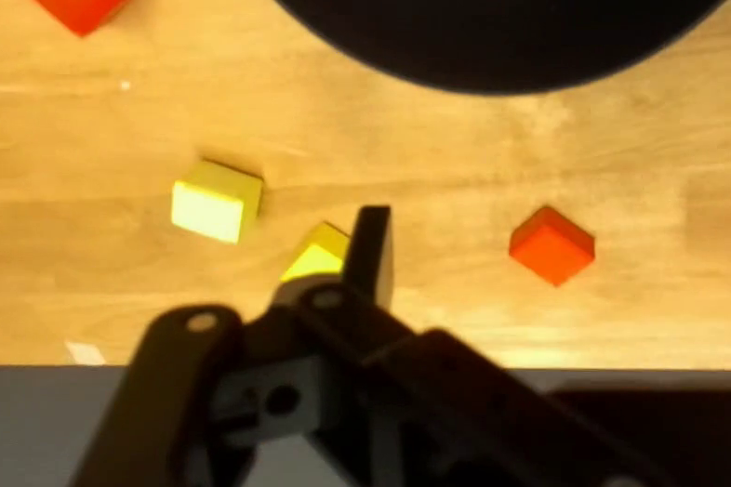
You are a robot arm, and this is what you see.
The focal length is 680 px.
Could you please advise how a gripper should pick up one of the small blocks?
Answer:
Line the jaws up with two opposite flat sides of the block and close them gently.
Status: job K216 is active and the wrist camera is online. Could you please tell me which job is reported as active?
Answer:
The active job is K216.
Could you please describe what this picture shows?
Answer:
A dark robotic gripper reaches over a light wooden surface with a few small red and yellow blocks on it and part of a round black object at the top.
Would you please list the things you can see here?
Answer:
I can see two yellow blocks, two red blocks, part of a round black object, a wooden surface and a dark gripper.
Please work out how wide the small red block at [552, 247] is. (in mm)
Answer:
38 millimeters
